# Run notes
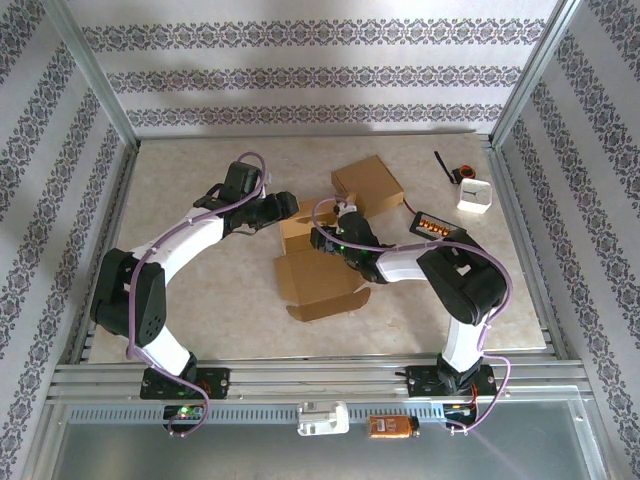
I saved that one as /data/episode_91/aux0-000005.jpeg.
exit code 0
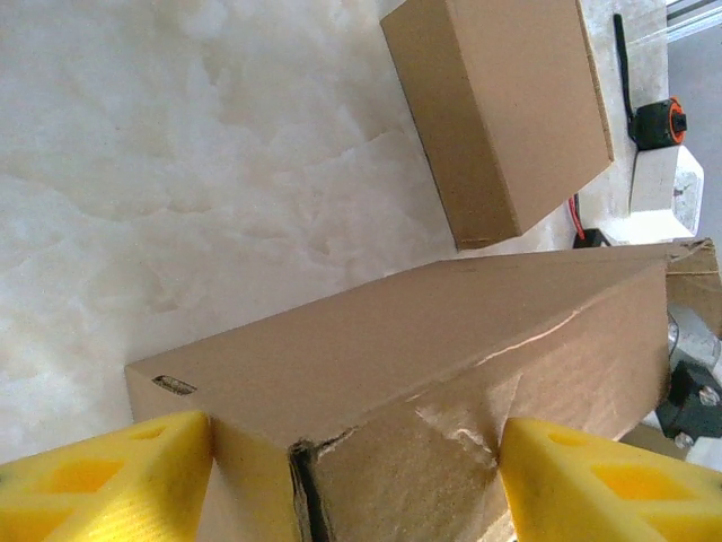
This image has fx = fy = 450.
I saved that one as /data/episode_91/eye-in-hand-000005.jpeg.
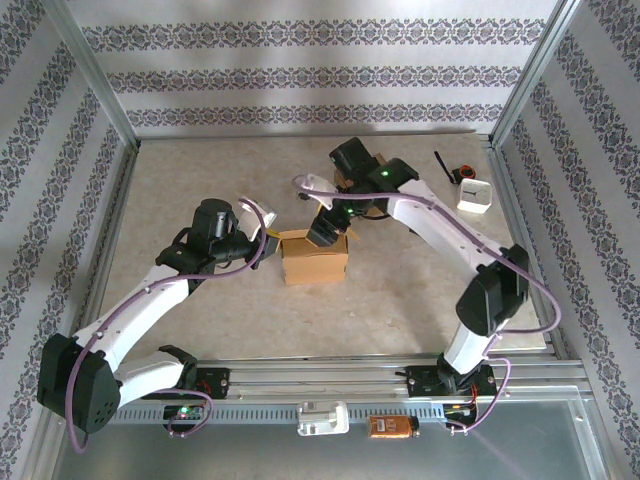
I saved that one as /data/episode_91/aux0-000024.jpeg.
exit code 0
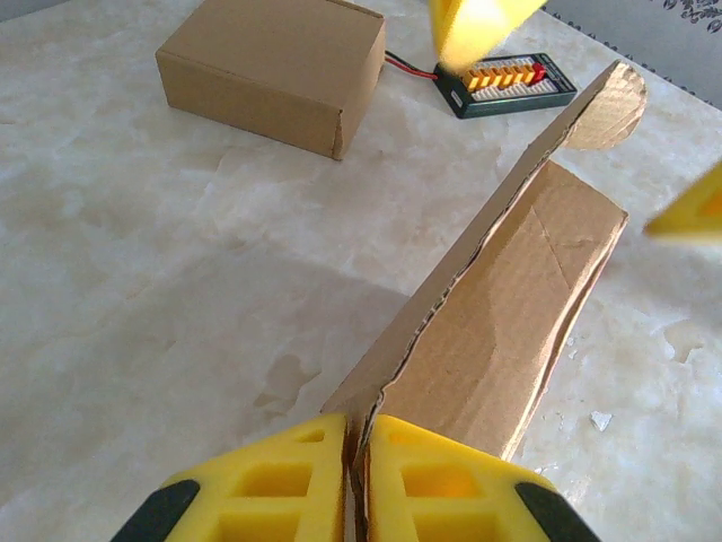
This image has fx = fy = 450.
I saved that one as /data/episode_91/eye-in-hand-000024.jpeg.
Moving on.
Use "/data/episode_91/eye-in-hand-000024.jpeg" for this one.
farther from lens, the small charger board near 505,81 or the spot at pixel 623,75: the small charger board near 505,81
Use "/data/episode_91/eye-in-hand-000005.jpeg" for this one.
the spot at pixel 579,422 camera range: 11.6 cm
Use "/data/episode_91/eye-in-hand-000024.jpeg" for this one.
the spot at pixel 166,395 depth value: 26.4 cm
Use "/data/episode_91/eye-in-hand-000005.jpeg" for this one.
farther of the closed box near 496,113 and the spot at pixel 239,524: the closed box near 496,113
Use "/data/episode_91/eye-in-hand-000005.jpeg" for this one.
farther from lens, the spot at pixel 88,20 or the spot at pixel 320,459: the spot at pixel 88,20
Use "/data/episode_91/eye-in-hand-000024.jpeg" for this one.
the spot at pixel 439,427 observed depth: 12.3 cm
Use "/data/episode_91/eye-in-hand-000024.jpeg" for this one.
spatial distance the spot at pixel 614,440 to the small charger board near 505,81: 34.6 cm
